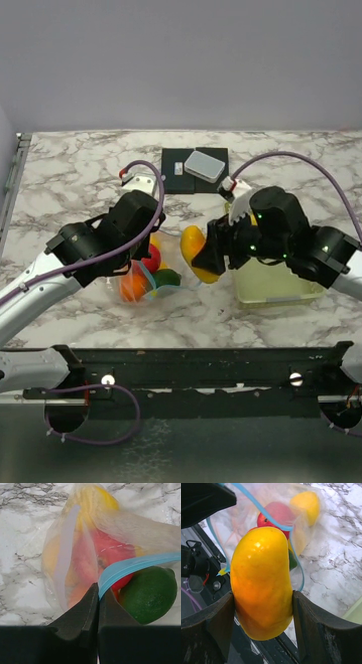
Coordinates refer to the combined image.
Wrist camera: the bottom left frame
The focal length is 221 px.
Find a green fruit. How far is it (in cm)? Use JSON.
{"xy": [149, 594], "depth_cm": 25.5}
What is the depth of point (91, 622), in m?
0.08
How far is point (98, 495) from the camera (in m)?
0.31
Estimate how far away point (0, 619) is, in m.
0.38
